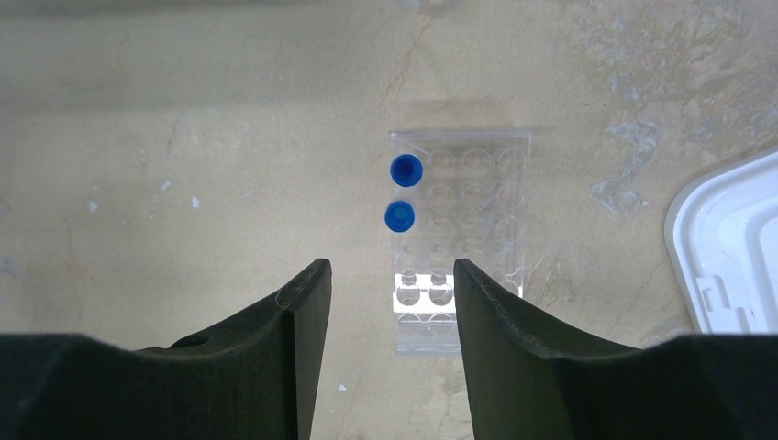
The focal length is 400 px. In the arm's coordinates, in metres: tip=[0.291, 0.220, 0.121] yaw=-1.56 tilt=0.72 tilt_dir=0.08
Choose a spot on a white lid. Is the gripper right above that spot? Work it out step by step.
White lid: at (722, 214)
Going straight down, the gripper lands at: (404, 220)
Gap right in the picture ≈ 0.188 m
Gap up in the picture ≈ 0.007 m
Picture right, in the arm's axes = (cos(yaw), sin(yaw)) = (cos(-1.56), sin(-1.56)) = (0.011, -1.000)
Picture up, in the arm's axes = (-sin(yaw), cos(yaw)) = (1.000, 0.011)
Move = gap right × picture right + gap up × picture up = 0.188 × (0.011, -1.000) + 0.007 × (1.000, 0.011) = (0.009, -0.188) m
Target = tip + move = (0.291, 0.220) + (0.009, -0.188) = (0.300, 0.032) m
Distance to move = √(0.009² + (-0.188)²) = 0.188 m
Lined up (within 0.02 m)? 0.188 ≥ 0.02, so no
